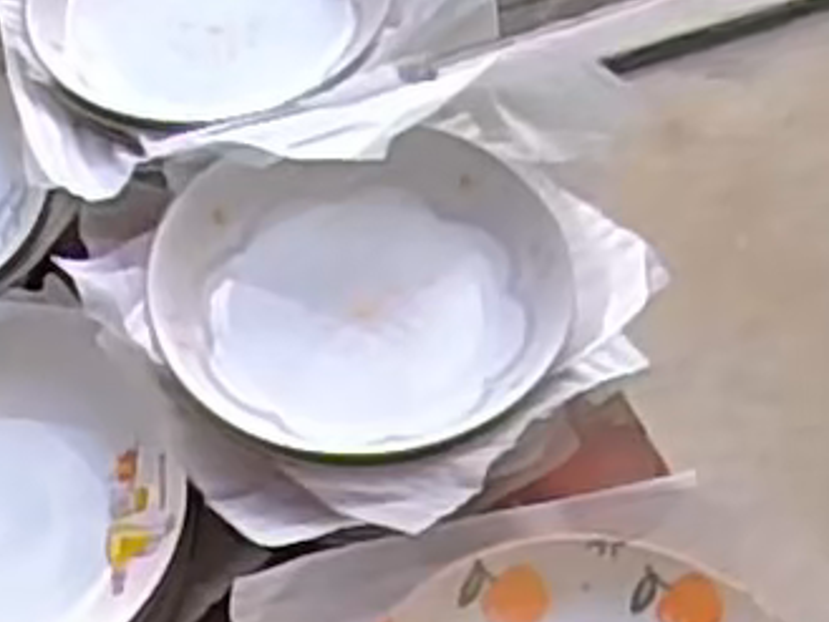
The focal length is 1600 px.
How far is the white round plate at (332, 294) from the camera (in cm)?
77.0
